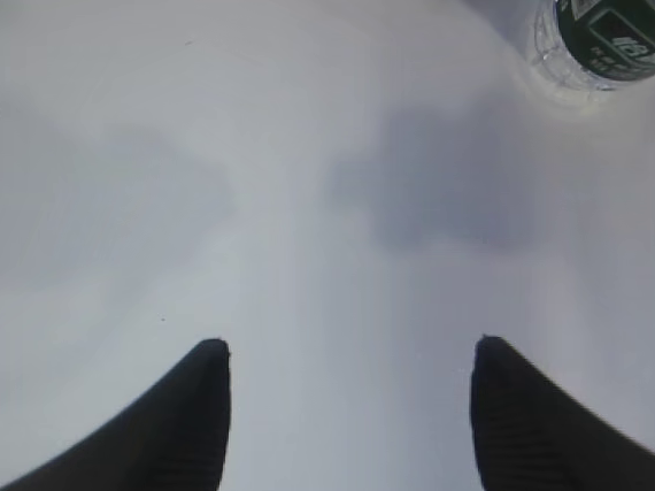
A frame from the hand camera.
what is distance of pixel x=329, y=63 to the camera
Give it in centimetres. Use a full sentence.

The camera is separated from pixel x=329, y=63 by 25.9 cm.

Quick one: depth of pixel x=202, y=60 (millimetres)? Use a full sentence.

The distance from the camera to pixel x=202, y=60 is 256 mm.

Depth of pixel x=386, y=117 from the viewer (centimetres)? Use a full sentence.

Pixel x=386, y=117 is at a depth of 26.1 cm.

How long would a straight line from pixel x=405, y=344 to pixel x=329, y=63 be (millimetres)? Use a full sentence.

Going straight from pixel x=405, y=344 to pixel x=329, y=63 covers 134 mm.

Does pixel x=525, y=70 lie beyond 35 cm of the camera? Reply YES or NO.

NO

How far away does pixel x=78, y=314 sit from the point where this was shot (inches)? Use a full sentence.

Seen from the camera, pixel x=78, y=314 lies at a depth of 10.1 in.

